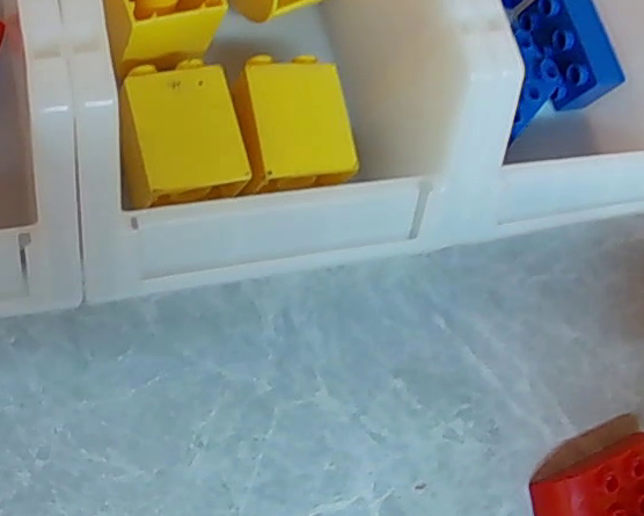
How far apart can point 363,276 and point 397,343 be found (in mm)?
27

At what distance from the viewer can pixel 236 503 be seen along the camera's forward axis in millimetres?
245

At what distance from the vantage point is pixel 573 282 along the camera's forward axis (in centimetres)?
31.2

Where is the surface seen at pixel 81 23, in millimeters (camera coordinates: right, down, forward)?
(-58, -58, 180)

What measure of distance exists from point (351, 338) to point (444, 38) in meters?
0.107

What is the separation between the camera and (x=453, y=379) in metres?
0.283

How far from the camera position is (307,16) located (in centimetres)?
29.0

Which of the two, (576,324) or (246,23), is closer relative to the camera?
(246,23)

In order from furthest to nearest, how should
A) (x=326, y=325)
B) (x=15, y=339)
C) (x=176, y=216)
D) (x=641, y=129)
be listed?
(x=641, y=129), (x=326, y=325), (x=15, y=339), (x=176, y=216)

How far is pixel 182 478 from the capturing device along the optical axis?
0.241 meters

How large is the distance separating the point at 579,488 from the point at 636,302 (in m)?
0.092

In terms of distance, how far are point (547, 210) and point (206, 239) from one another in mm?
126

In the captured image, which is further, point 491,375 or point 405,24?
point 491,375

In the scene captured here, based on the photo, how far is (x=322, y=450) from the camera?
0.850 feet

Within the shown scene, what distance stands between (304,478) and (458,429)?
0.203ft

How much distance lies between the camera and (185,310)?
9.98 inches

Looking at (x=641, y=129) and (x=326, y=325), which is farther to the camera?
(x=641, y=129)

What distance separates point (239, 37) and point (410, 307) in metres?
0.117

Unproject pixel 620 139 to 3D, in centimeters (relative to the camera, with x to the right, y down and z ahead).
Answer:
(13.3, -4.9, 31.8)

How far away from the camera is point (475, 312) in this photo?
0.957 feet

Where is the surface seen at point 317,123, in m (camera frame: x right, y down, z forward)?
(-0.001, -0.042, 0.245)

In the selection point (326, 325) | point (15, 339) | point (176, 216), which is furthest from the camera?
point (326, 325)

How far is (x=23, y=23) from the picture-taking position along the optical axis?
175mm
